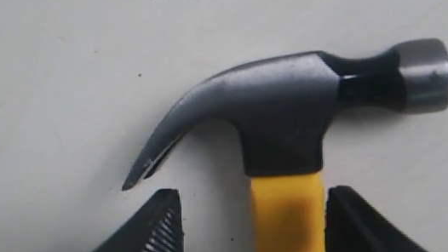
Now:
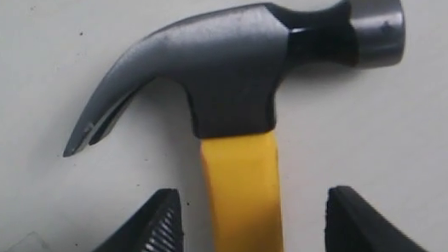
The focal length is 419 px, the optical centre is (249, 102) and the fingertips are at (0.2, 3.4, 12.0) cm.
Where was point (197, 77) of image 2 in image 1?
[250, 117]
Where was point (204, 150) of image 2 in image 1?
[254, 187]
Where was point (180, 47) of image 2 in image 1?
[236, 89]
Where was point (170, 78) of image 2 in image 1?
[223, 119]
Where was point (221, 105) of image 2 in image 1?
[272, 145]
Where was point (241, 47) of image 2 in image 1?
[293, 90]
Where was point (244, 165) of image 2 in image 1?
[292, 203]
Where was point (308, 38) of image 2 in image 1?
[358, 84]
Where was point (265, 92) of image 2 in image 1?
[315, 133]
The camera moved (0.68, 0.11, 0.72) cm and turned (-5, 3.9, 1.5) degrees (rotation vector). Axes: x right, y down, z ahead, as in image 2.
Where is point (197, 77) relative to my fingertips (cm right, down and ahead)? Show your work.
In image 1: (250, 117)
Lens distortion: small
Without the rotation = (250, 117) rotated by (5, -3.9, -1.5) degrees = (221, 81)
Shift in x = 221 − 197 = 24 px
Pixels from centre = 221 − 249 = -28 px
Depth = (focal length × move right − pixels from centre × move ahead) / shift = (419 × 0.68 − (-28) × 0.72) / 24 = (284.92 − (-20.16)) / 24 = 305.08 / 24 = 12.7 cm
Right of the camera = (x − centre x) × depth / focal length = (197 − 249) × 12.7 / 419 = -1.6 cm
Down from the camera = (y − centre y) × depth / focal length = (77 − 102) × 12.7 / 419 = -0.8 cm
Offset = (right, down, depth) − fingertips = (-1.6, -0.8, 12.7) − (0.2, 3.4, 12.0) = (-1.8, -4.2, 0.7) cm
Between the fingers? no
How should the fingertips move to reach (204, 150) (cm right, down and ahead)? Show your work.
In image 1: (254, 187)
Lens distortion: small
Without the rotation = (254, 187) rotated by (5, -3.9, -1.5) degrees = (227, 150)
Shift in x = 227 − 204 = 23 px
Pixels from centre = 227 − 249 = -22 px
Depth = (focal length × move right − pixels from centre × move ahead) / shift = (419 × 0.68 − (-22) × 0.72) / 23 = (284.92 − (-15.84)) / 23 = 300.76 / 23 = 13.1 cm
Right of the camera = (x − centre x) × depth / focal length = (204 − 249) × 13.1 / 419 = -1.4 cm
Down from the camera = (y − centre y) × depth / focal length = (150 − 102) × 13.1 / 419 = 1.5 cm
Offset = (right, down, depth) − fingertips = (-1.4, 1.5, 13.1) − (0.2, 3.4, 12.0) = (-1.6, -1.9, 1.1) cm
Between the fingers? no
